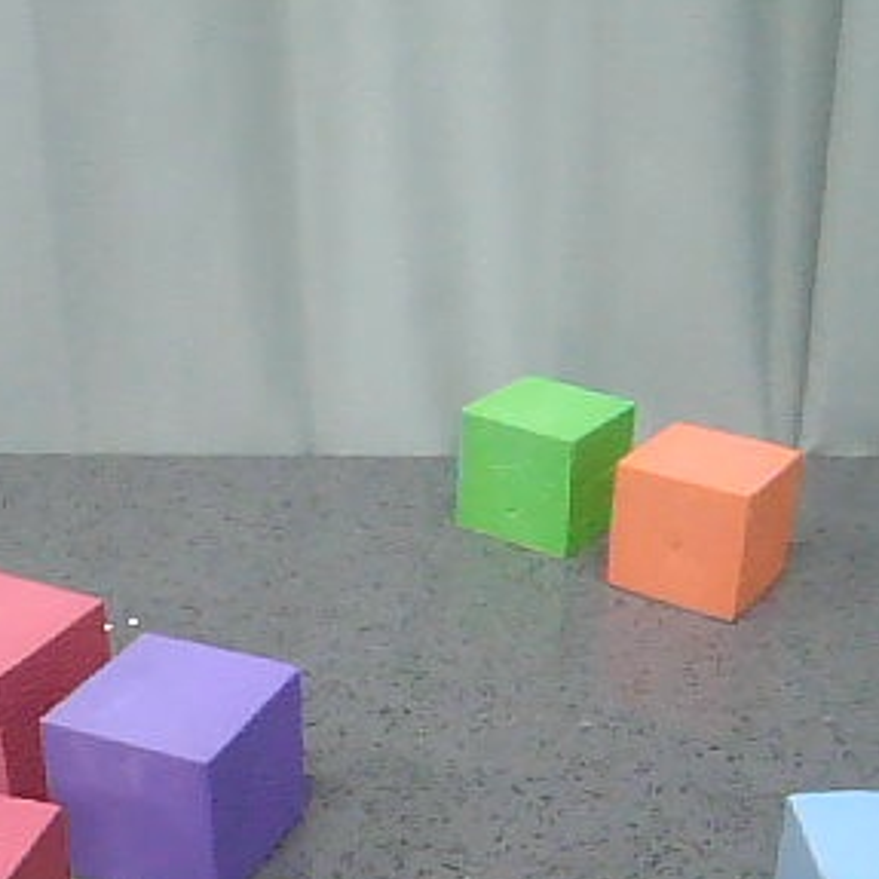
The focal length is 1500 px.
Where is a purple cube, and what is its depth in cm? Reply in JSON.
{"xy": [179, 785], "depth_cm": 45.4}
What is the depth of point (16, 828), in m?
0.417
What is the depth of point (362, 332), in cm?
77.4
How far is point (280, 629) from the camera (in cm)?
63.9
